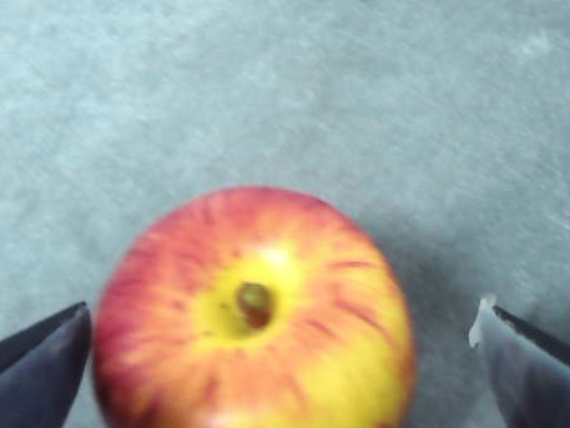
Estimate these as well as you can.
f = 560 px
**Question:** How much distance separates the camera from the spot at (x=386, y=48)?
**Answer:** 22.9 cm

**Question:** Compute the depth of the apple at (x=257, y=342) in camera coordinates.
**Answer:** 10.3 cm

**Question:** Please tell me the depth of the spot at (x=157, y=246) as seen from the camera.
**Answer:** 12.0 cm

